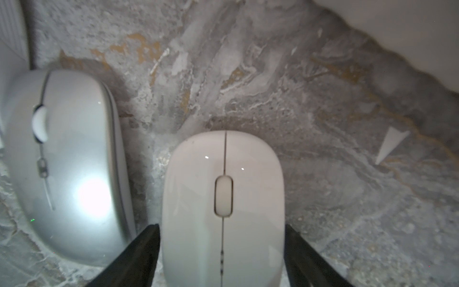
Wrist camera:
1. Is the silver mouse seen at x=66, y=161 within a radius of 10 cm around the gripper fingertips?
Yes.
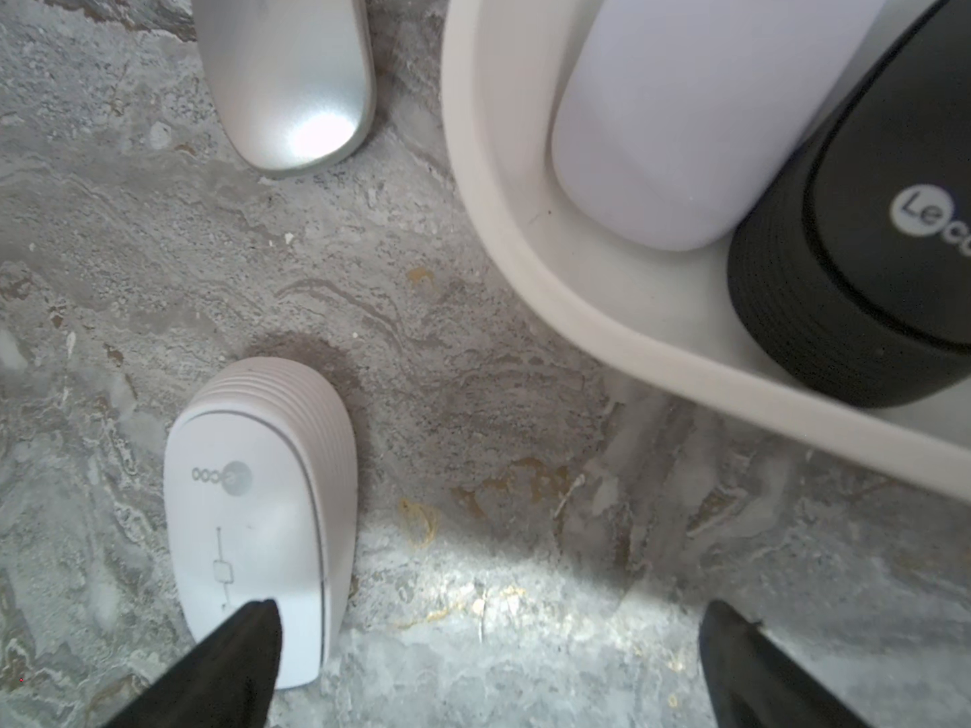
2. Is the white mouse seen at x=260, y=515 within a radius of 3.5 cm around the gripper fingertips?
No.
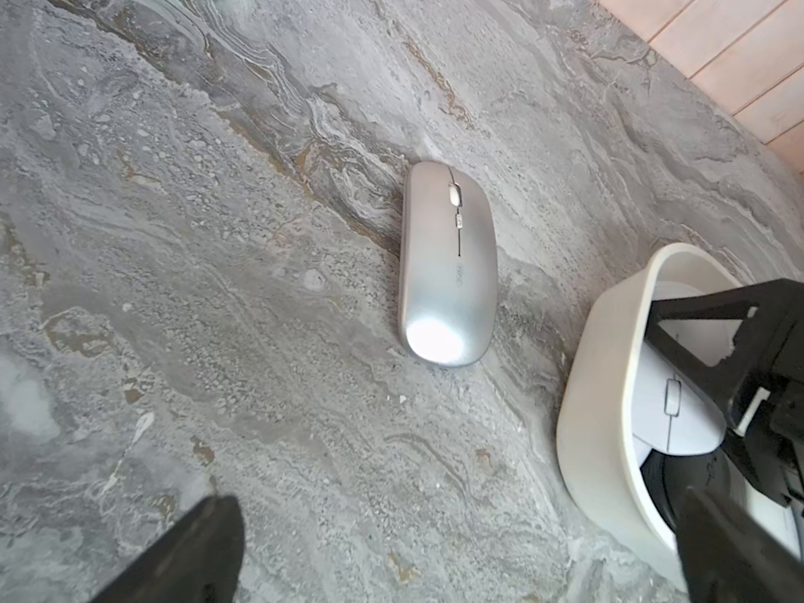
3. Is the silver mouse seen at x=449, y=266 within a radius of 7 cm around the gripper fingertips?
No.
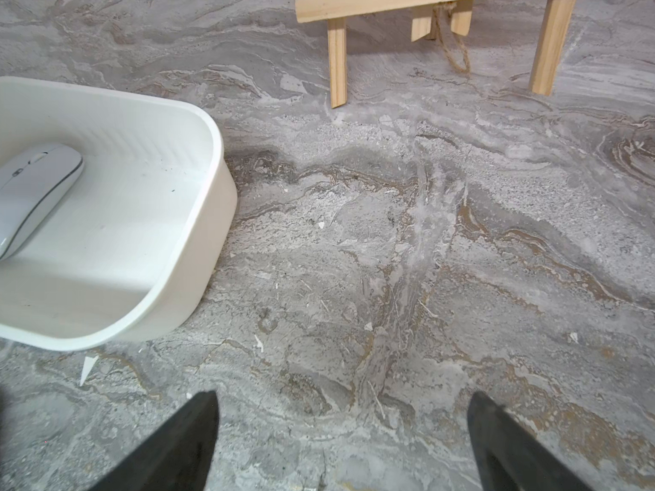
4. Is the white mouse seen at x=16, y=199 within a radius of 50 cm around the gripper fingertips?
Yes.
